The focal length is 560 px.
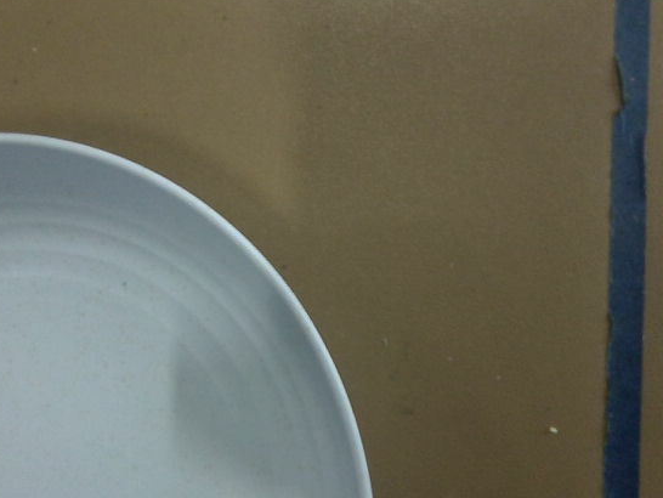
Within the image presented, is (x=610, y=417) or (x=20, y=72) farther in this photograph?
(x=20, y=72)

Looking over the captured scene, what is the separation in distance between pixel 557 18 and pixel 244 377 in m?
0.146

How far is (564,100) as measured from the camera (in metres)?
0.173

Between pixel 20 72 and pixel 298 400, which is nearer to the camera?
pixel 298 400

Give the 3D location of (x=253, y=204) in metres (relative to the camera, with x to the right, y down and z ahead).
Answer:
(-0.025, -0.014, 0.179)

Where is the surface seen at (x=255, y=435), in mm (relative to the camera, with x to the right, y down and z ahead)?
(-23, 57, 172)

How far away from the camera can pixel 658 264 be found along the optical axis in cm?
16.8

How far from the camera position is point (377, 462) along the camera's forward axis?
0.172 metres

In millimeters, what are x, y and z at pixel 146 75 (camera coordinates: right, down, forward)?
(-61, -57, 185)

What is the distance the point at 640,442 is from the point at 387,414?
0.241ft

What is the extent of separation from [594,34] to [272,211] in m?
0.112

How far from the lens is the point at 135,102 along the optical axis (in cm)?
18.4

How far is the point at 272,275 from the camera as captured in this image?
162 mm

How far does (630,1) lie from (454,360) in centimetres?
12.1

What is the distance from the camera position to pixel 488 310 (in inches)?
6.76

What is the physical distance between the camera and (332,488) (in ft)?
0.525

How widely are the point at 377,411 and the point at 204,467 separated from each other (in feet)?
0.186

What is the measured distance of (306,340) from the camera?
160mm

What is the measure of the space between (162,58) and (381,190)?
0.278 feet

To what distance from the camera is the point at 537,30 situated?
0.175 m
